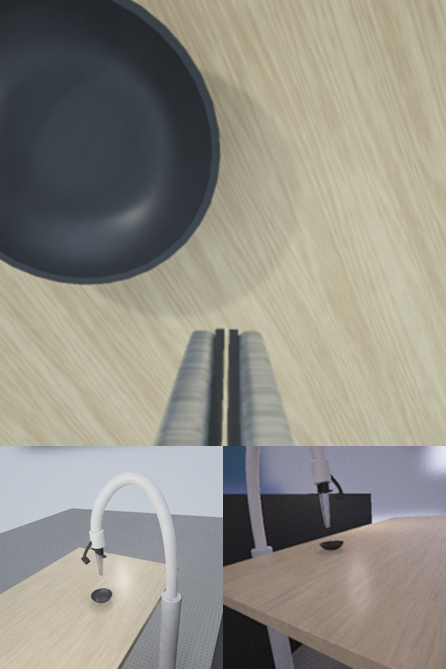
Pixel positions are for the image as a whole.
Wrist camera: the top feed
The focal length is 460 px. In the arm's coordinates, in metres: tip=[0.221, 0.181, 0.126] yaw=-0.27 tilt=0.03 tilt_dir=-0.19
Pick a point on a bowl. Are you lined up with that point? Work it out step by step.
Bowl: pixel (66, 133)
Spot straight below the gripper: (221, 222)
Offset right in the image ≈ -0.061 m
Offset up in the image ≈ 0.037 m
Image right, in the arm's axes = (cos(yaw), sin(yaw)) = (cos(-0.27), sin(-0.27)) = (0.964, -0.267)
Image up, in the arm's axes = (-sin(yaw), cos(yaw)) = (0.267, 0.964)
Move = offset right × image right + offset up × image up = -0.061 × (0.964, -0.267) + 0.037 × (0.267, 0.964) = (-0.049, 0.052) m
Target = tip + move = (0.221, 0.181) + (-0.049, 0.052) = (0.172, 0.233) m
Length of the move = √((-0.049)² + 0.052²) = 0.071 m
Lined up (within 0.02 m)? 0.071 ≥ 0.02, so no
